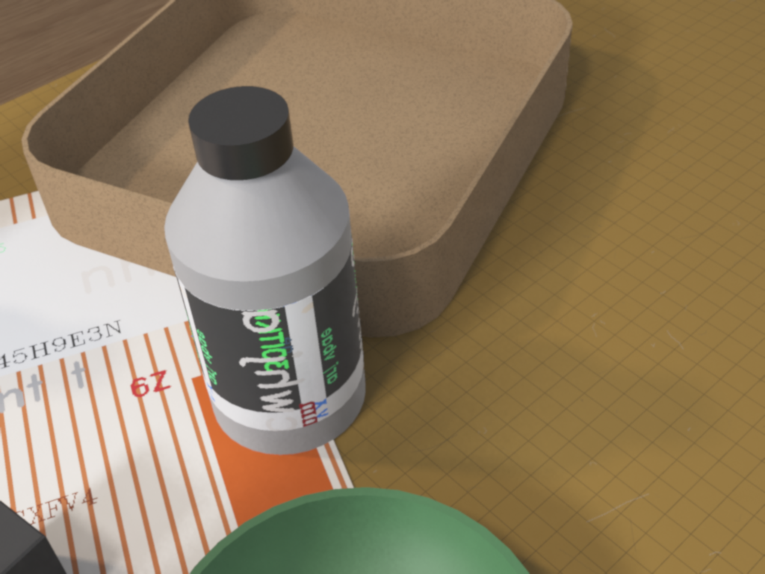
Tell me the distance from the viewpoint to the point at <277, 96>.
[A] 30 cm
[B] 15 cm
A

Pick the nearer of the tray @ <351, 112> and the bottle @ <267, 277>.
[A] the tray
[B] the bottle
B

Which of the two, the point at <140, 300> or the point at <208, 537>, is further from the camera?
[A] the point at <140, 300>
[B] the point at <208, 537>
A

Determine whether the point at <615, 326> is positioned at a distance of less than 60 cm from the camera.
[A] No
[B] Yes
B

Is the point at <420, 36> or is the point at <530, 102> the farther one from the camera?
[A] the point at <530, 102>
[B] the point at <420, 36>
B

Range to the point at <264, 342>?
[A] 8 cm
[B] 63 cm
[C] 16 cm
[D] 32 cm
D

